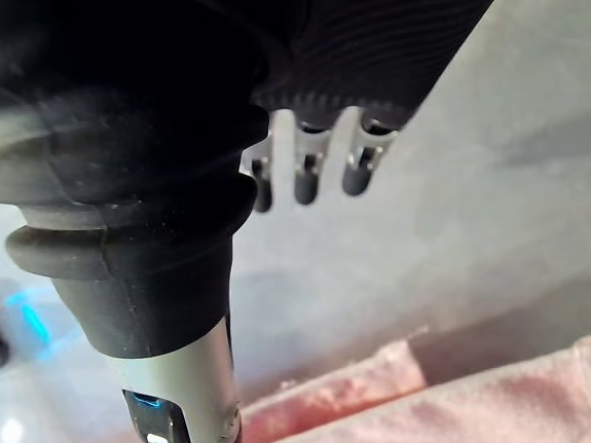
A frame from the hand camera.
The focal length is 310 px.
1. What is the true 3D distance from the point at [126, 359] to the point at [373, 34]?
0.096m.
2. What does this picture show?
A close-up of robotic hand parts with black coverings and silver, dark-tipped fingers above a grey surface, with pink fabric along the bottom.
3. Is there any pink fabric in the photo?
Yes, at the bottom.
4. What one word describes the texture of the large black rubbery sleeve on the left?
Ribbed
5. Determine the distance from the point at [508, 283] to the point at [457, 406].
0.142m.
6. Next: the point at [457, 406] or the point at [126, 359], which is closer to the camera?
The point at [126, 359].
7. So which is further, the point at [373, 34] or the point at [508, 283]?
The point at [508, 283].
